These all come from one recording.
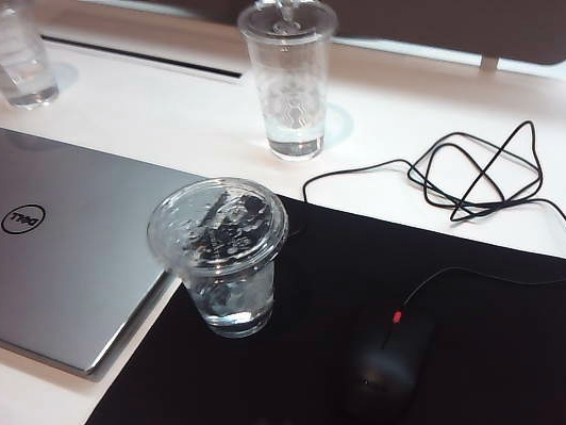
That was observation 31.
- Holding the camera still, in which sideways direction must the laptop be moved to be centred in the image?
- Right.
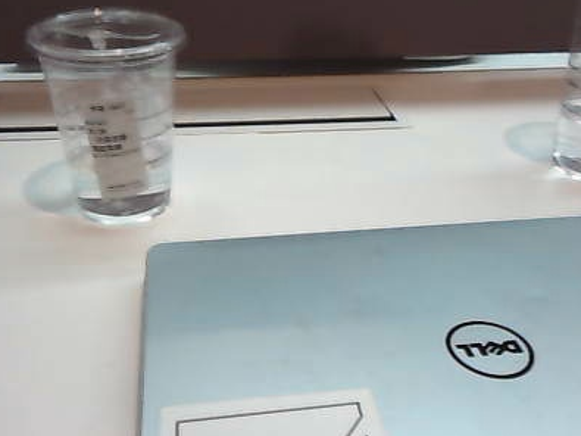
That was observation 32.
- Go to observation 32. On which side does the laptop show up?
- Right.
